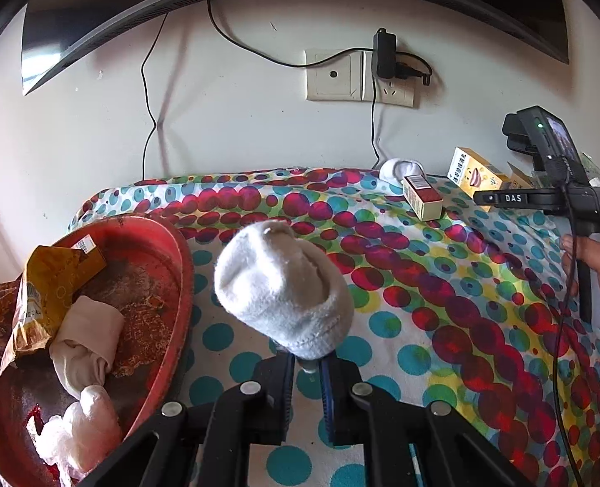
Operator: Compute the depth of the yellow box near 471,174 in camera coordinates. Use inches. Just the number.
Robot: 10.7
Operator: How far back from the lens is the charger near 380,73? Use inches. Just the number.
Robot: 11.0
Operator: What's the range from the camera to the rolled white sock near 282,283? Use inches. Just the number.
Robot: 3.1
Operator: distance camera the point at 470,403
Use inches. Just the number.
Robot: 4.5
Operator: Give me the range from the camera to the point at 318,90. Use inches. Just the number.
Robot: 13.4
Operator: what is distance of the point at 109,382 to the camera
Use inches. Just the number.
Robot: 5.2
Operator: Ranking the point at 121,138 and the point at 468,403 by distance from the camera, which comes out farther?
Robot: point at 121,138
